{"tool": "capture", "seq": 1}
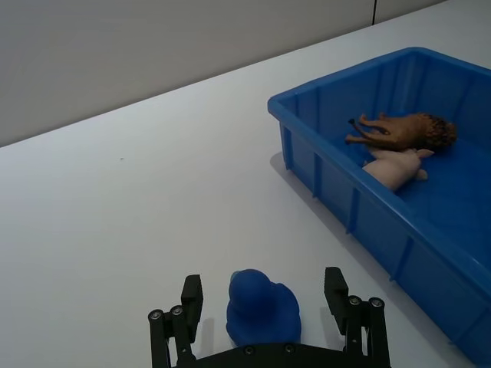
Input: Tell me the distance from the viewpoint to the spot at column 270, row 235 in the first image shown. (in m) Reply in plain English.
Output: 0.249 m, roughly.
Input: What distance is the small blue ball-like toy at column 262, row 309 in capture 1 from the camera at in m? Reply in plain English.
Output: About 0.167 m from the camera.
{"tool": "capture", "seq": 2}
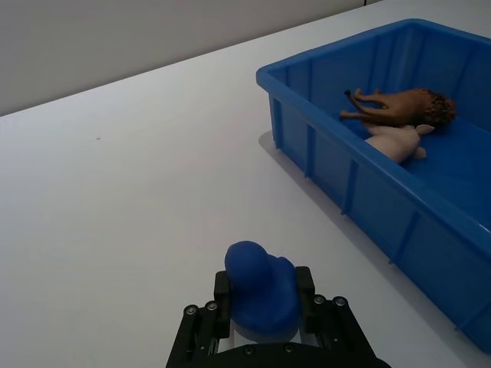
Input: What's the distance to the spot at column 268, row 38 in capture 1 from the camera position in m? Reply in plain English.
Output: Somewhere near 0.504 m.
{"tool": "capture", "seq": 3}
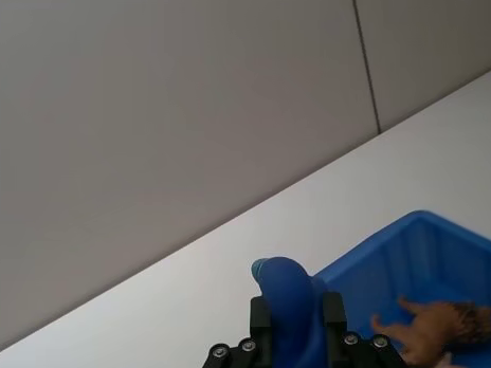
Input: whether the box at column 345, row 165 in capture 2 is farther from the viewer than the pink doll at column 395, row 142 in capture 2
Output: No
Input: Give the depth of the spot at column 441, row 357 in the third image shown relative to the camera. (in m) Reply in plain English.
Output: The depth is 0.281 m.
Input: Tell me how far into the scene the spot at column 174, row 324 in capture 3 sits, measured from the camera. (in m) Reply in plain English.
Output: Estimated at 0.430 m.
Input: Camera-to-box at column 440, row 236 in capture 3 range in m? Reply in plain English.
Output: About 0.328 m from the camera.
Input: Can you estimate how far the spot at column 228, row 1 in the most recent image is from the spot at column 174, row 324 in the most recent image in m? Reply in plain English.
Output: roughly 0.360 m
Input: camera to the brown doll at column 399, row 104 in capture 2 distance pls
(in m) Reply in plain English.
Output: The camera is 0.232 m from the brown doll at column 399, row 104 in capture 2.
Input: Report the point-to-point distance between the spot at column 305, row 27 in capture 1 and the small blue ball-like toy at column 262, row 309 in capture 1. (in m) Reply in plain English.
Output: Close to 0.498 m.
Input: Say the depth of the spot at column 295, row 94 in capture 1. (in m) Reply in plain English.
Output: About 0.271 m from the camera.
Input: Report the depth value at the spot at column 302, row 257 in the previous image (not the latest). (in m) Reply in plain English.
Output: Close to 0.200 m.
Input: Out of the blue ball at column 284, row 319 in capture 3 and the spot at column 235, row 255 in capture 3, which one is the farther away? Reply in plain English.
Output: The spot at column 235, row 255 in capture 3 is further away.
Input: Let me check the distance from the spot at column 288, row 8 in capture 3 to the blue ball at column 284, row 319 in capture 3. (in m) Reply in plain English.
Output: Roughly 0.445 m.
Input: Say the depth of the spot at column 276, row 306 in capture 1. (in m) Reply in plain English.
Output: 0.176 m, roughly.
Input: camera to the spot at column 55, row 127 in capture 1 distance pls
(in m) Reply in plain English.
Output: Looks like 0.438 m.
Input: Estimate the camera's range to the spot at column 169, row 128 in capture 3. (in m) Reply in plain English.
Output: Depth: 0.494 m.
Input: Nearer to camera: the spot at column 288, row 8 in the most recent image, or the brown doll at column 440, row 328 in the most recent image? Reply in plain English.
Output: That's the brown doll at column 440, row 328 in the most recent image.
